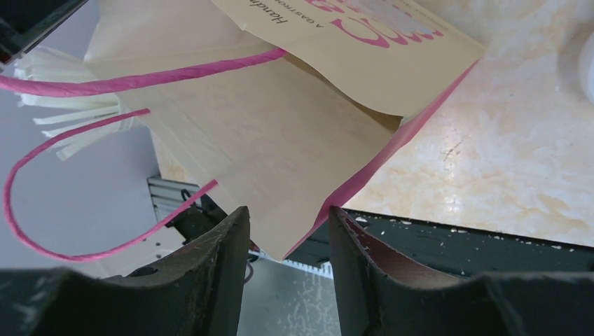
[INFO] farthest of the point at (457, 138) and the point at (361, 195): the point at (361, 195)
[INFO] farthest of the point at (366, 261) and the point at (449, 230): the point at (449, 230)
[INFO] farthest of the point at (464, 264) and the point at (221, 301): the point at (464, 264)
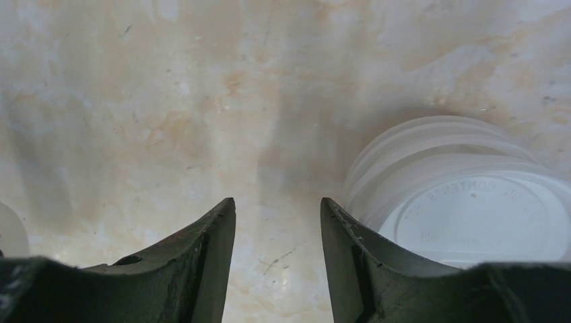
[INFO] farthest of the point at (535, 139) and the point at (24, 237): the point at (24, 237)
[INFO] farthest of the point at (217, 198) and the point at (424, 27): the point at (217, 198)
[INFO] farthest of the point at (524, 48) and the point at (40, 47): the point at (40, 47)
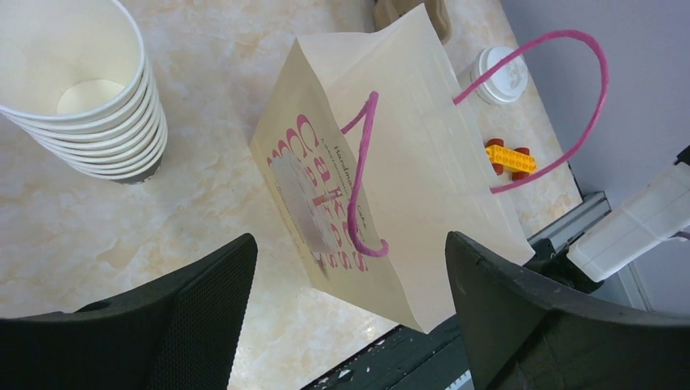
[INFO] farthest of the point at (535, 140) and the point at (266, 72): the point at (535, 140)
[INFO] farthest of the point at (214, 341) and the point at (161, 218): the point at (161, 218)
[INFO] farthest of the point at (94, 188) and the point at (471, 332): the point at (94, 188)
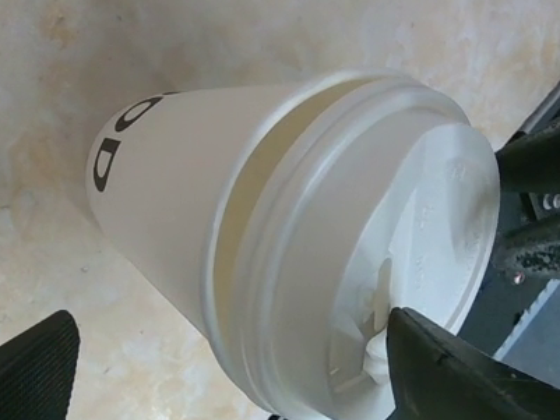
[INFO] farthest of the point at (250, 191) and the point at (225, 419): the point at (225, 419)
[INFO] farthest of the point at (67, 170) and the point at (253, 243): the point at (67, 170)
[INFO] farthest of the point at (203, 194) and the point at (450, 385): the point at (203, 194)
